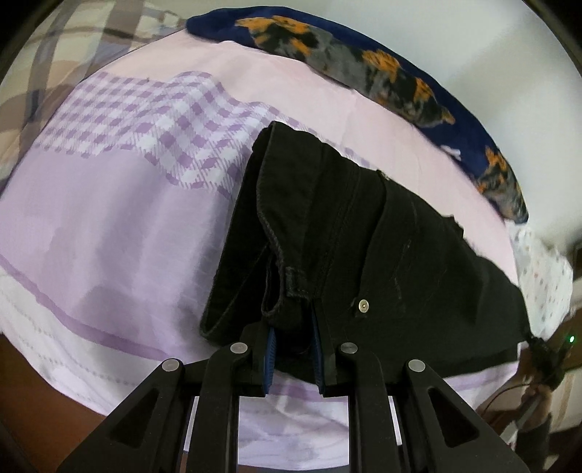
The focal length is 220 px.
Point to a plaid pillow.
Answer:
(55,55)

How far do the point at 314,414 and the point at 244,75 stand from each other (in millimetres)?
373

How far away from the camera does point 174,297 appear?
13.1 cm

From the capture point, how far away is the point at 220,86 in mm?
201

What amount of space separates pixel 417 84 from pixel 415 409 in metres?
0.483

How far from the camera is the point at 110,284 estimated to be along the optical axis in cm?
11.2

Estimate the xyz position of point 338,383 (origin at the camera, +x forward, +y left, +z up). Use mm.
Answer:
(63, -15, -45)

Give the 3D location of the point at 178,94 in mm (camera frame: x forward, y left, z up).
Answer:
(164, 113, 152)

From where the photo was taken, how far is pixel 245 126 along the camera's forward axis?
0.656 ft

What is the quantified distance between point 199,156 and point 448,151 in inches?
20.83

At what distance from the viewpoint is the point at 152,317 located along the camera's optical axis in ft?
0.394

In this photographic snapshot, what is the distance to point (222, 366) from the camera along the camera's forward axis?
6.5 cm

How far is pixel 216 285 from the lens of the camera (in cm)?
13.9

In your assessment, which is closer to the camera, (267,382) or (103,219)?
(267,382)

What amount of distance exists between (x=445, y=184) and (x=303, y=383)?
41.9cm

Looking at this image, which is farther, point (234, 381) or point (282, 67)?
point (282, 67)

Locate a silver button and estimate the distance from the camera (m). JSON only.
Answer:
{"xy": [364, 306], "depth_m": 0.154}

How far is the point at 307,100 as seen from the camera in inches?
10.21

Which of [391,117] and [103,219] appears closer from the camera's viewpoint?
[103,219]
